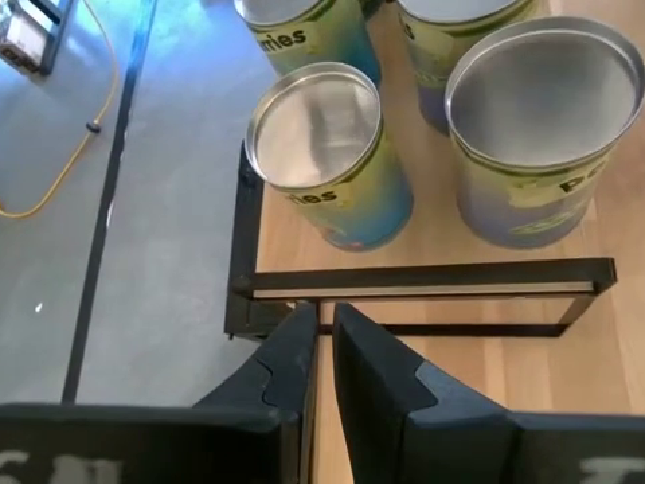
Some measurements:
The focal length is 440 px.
forward distance from the gripper tips along the gripper's pointing direction to the blue-labelled can seen at (309, 31): 17.2 centimetres
pre-approach end effector alignment for the mid-table can seen at (444, 26): 6.4 centimetres right, 8.3 centimetres up
the mid-table can seen at (444, 26) distance from viewpoint: 19.7 centimetres
Vertical TCP aim correction toward the blue-labelled can seen at (309, 31) (wrist cam): Up
